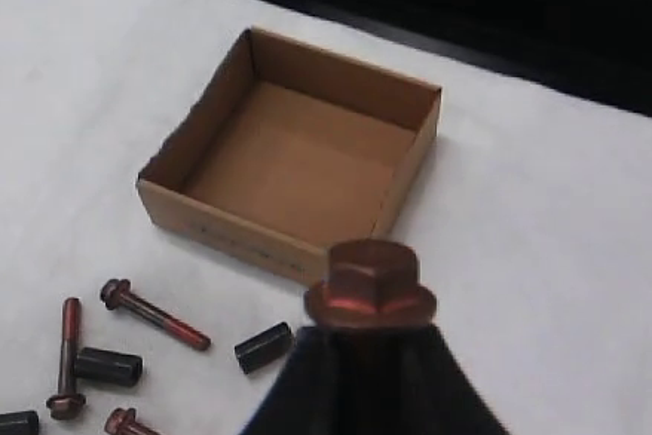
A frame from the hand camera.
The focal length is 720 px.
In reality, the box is 16 cm wide.
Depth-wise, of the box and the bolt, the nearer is the bolt.
